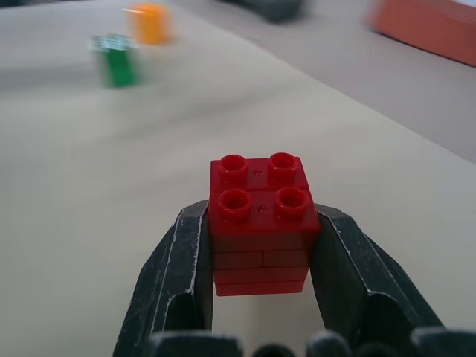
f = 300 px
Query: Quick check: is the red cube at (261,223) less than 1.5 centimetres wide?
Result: No.
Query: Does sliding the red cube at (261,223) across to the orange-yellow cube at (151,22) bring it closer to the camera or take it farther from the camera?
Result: Farther.
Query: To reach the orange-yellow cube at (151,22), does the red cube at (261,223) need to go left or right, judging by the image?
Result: Left.
